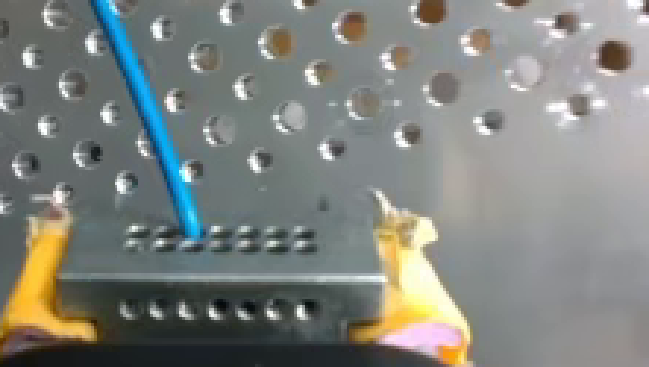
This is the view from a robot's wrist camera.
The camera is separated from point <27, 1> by 9.5 inches.
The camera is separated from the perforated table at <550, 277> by 9.1 inches.
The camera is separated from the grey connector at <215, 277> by 4.5 inches.
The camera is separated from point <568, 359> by 9.2 inches.
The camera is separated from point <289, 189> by 9.4 inches.
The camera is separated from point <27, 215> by 9.9 inches.
